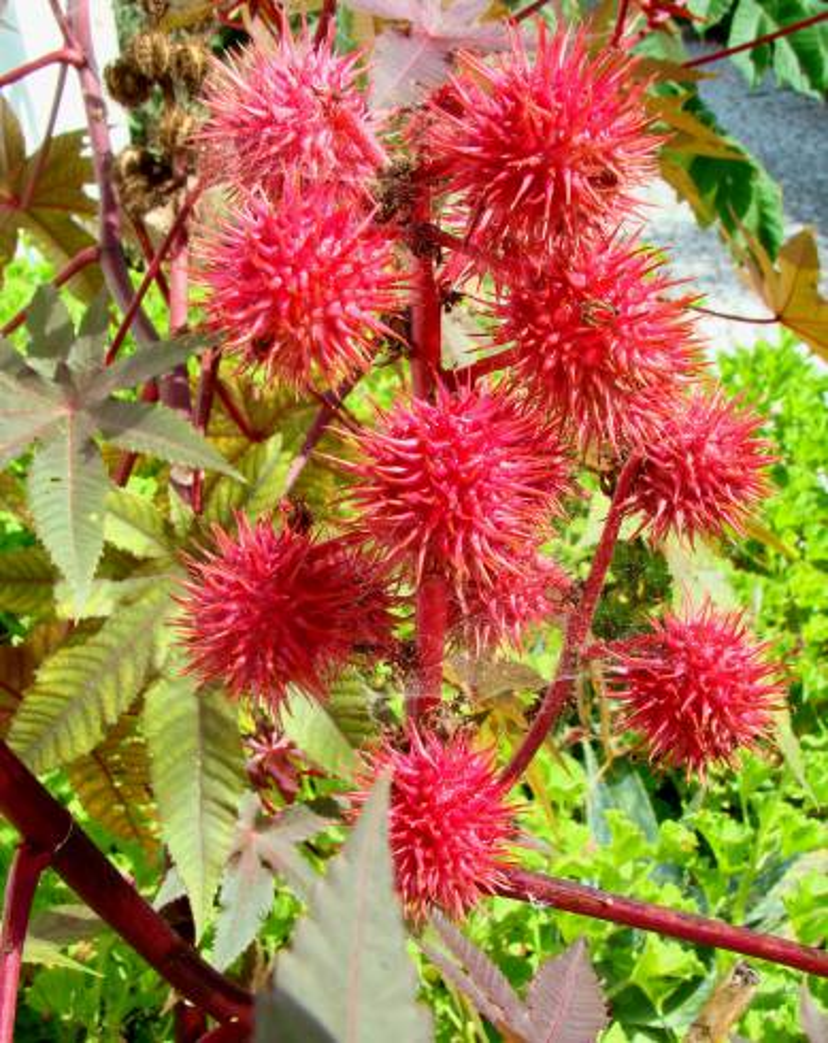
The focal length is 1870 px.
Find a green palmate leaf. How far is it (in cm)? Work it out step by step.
Pixel: (194, 782)
Opposite edges: (184, 675), (203, 931)
Apparent size = √((203 - 184)² + (931 - 675)²) = 257 px
Actual size ≈ 5.1 cm
Distance = focal length × actual size / apparent size = 1870 × 5.1 / 257 = 37.1 cm
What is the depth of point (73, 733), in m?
0.38
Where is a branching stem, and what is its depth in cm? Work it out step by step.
Pixel: (575, 628)
Opposite edges: (516, 782), (639, 458)
Apparent size = √((639 - 516)² + (782 - 458)²) = 347 px
Actual size ≈ 6.2 cm
Distance = focal length × actual size / apparent size = 1870 × 6.2 / 347 = 33.4 cm
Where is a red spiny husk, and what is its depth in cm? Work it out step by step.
Pixel: (541, 141)
Opposite edges: (448, 181), (641, 101)
Apparent size = √((641 - 448)² + (181 - 101)²) = 209 px
Actual size ≈ 3.2 cm
Distance = focal length × actual size / apparent size = 1870 × 3.2 / 209 = 28.6 cm
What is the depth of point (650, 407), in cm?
30.4
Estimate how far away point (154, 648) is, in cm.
39.4
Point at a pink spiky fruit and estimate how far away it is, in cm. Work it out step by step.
Pixel: (458, 484)
Opposite edges: (358, 509), (562, 458)
Apparent size = √((562 - 358)² + (509 - 458)²) = 210 px
Actual size ≈ 3.3 cm
Distance = focal length × actual size / apparent size = 1870 × 3.3 / 210 = 29.4 cm
